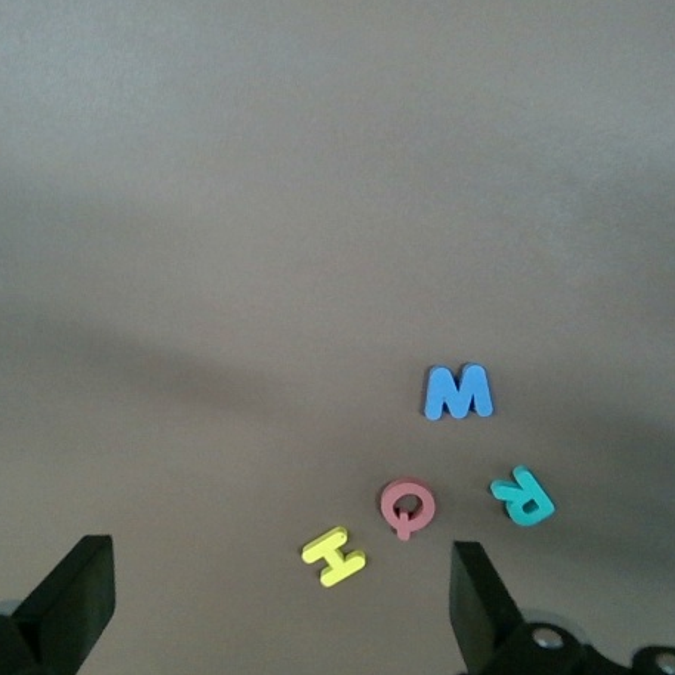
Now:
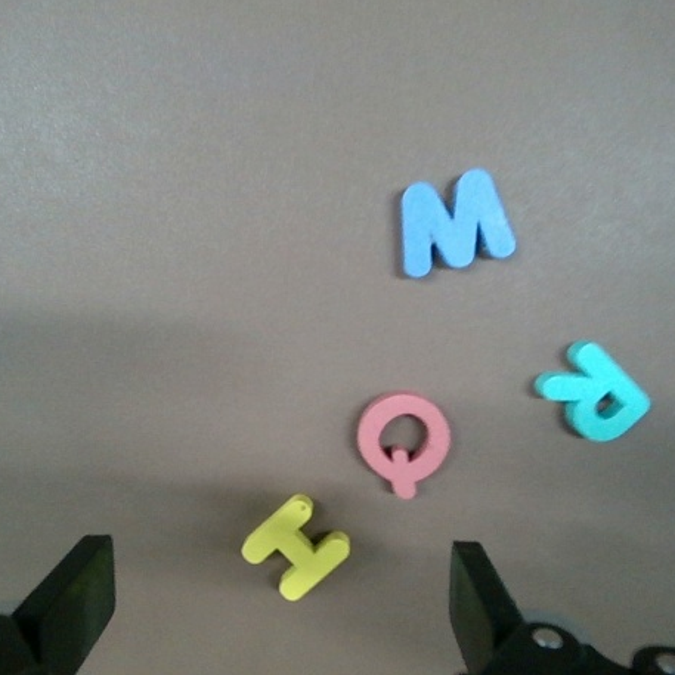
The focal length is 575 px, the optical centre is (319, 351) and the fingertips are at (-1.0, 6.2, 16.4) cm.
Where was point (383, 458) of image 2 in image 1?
[393, 515]
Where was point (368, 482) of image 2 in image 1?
[382, 527]
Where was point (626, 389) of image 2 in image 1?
[542, 499]
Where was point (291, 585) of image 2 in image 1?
[328, 578]
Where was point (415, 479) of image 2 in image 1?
[411, 530]
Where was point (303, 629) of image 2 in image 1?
[331, 604]
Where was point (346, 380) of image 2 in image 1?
[378, 468]
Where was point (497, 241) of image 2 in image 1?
[482, 407]
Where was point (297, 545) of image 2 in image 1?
[334, 556]
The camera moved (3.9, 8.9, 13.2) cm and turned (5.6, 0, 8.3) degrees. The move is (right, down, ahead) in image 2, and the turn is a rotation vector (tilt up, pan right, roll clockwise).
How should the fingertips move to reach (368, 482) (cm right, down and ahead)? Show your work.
In image 1: (382, 527)
Lens distortion: small
Corrected for the turn = (382, 527) rotated by (-5.6, 0, -8.3) degrees = (414, 579)
Shift in y = 579 - 482 = 97 px
Pixels from centre = 579 - 351 = 228 px
Depth = (focal length · move down - pixels from centre · move ahead) / shift = (575 · 8.9 - 228 · 13.2) / 97 = (5117.5 - 3009.6) / 97 = 2107.9 / 97 = 21.7 cm
Right of the camera = (x - centre x) · depth / focal length = (368 - 319) · 21.7 / 575 = 1.8 cm
Down from the camera = (y - centre y) · depth / focal length = (482 - 351) · 21.7 / 575 = 4.9 cm
Offset = (right, down, depth) - fingertips = (1.8, 4.9, 21.7) - (-1.0, 6.2, 16.4) = (2.8, -1.3, 5.3) cm
If I closed now, would that point be between the fingertips? no
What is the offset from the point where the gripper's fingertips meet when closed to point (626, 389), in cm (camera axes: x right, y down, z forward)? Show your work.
In image 1: (542, 499)
Lens distortion: small
Corrected for the turn = (542, 499) rotated by (-5.6, 0, -8.3) degrees = (572, 525)
Shift in y = 525 - 389 = 136 px
Pixels from centre = 525 - 351 = 174 px
Depth = (focal length · move down - pixels from centre · move ahead) / shift = (575 · 8.9 - 174 · 13.2) / 136 = (5117.5 - 2296.8) / 136 = 2820.7 / 136 = 20.7 cm
Right of the camera ≈ 11.2 cm
Down from the camera ≈ 1.4 cm
Offset = (right, down, depth) - fingertips = (11.2, 1.4, 20.7) - (-1.0, 6.2, 16.4) = (12.2, -4.8, 4.3) cm
If I closed now, would that point be between the fingertips? no
